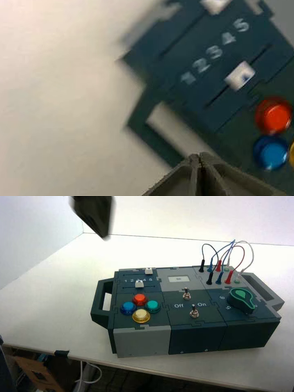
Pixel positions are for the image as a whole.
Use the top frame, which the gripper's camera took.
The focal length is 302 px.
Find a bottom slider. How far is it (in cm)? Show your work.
Pixel: (239, 74)
Endpoints: (229, 86), (250, 66)
Apparent span = sqrt((250 - 229)**2 + (86 - 66)**2) = 29 px
Real span ~ 2.4 cm
Distance = focal length * real span / apparent span = 302 * 2.4 / 29 = 25.0 cm
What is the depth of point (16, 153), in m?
0.335
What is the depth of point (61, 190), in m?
0.350
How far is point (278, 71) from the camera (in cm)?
25.3
